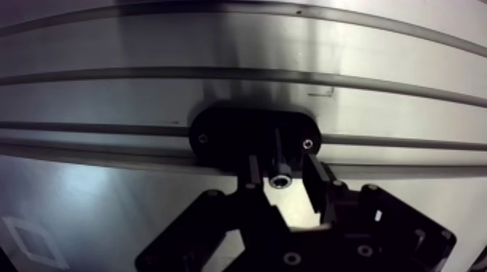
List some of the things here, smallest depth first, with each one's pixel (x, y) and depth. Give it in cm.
1. black oval mounting plate: [220, 137]; 21.0 cm
2. metal hex socket bolt: [307, 144]; 21.4 cm

